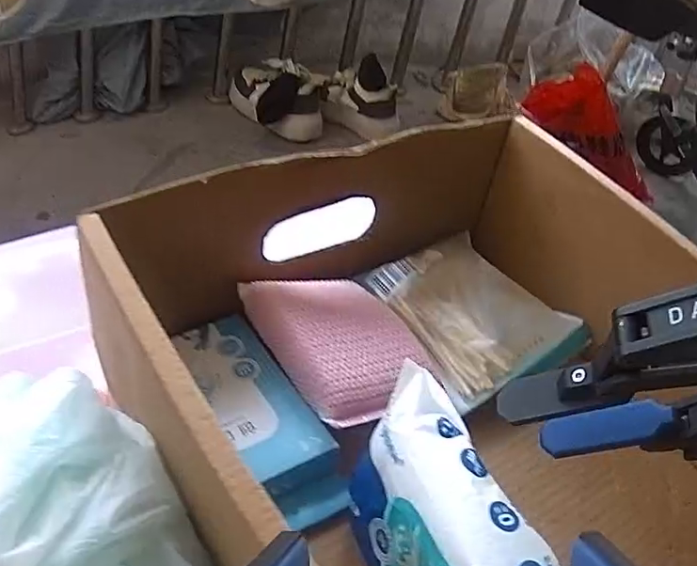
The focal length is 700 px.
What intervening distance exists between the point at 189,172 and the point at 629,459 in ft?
3.543

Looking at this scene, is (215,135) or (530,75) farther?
(530,75)

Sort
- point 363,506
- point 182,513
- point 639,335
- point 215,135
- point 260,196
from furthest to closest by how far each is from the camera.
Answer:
point 215,135 > point 260,196 > point 363,506 > point 182,513 > point 639,335

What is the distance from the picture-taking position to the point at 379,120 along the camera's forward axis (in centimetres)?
145.2

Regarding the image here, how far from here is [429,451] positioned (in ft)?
0.881

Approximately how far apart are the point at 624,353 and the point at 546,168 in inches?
9.59

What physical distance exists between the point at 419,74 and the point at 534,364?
1413mm

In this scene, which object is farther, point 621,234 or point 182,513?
point 621,234

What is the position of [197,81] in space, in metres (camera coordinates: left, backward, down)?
(0.342, -1.499, -0.453)

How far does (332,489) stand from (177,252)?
147 millimetres

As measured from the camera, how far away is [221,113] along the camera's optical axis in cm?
147.2

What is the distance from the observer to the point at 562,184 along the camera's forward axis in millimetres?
423

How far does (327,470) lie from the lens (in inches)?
13.59

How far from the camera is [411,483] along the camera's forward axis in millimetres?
268

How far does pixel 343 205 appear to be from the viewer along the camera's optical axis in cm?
43.3

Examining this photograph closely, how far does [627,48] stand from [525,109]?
325 mm

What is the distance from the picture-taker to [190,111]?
146.3 cm

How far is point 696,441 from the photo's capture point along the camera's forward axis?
268 millimetres

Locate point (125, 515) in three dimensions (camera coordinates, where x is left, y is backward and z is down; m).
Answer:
(0.083, -0.236, 0.081)

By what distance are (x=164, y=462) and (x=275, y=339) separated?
106mm

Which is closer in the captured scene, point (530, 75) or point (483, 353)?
point (483, 353)

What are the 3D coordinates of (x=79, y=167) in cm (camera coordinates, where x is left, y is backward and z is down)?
(51.7, -126.6, -23.0)

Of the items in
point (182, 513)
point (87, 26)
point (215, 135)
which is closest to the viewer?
point (182, 513)
